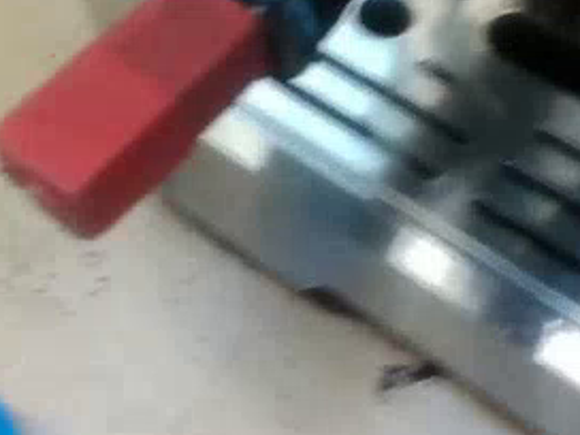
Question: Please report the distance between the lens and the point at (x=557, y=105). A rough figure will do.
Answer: About 38 centimetres

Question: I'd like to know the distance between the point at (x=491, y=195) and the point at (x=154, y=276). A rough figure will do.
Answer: About 12 centimetres

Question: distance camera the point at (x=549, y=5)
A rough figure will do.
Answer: About 41 centimetres

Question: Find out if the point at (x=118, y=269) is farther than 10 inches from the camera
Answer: Yes

